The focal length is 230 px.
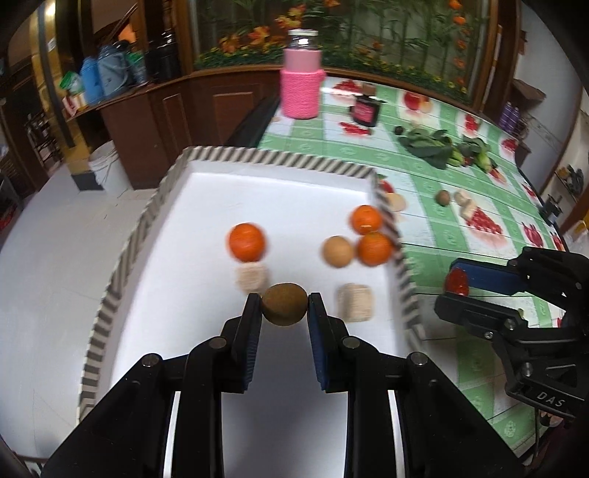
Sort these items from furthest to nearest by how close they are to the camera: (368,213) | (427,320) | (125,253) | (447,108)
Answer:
(447,108)
(368,213)
(427,320)
(125,253)

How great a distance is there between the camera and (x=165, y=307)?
0.515 ft

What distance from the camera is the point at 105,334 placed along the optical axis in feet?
0.372

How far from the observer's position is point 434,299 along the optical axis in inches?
7.02

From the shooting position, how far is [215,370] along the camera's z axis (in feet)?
0.218

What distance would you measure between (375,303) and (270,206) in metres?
0.138

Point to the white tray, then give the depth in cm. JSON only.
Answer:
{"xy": [280, 184], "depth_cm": 25.3}

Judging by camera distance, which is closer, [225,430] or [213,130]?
[225,430]

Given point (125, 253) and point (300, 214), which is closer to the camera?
point (125, 253)

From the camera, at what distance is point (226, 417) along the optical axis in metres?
0.116

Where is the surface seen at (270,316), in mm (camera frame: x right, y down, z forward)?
(-7, 37, 109)

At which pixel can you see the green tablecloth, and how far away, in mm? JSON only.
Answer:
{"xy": [331, 136], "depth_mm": 358}

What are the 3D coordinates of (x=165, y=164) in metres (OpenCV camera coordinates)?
(-0.755, -0.494, 1.254)

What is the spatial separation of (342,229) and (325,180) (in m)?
0.067

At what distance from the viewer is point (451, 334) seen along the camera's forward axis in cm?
15.5

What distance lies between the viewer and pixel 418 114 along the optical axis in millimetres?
452

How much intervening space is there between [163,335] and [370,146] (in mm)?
388

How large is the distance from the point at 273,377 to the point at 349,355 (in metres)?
0.090

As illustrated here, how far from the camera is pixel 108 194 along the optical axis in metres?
1.398
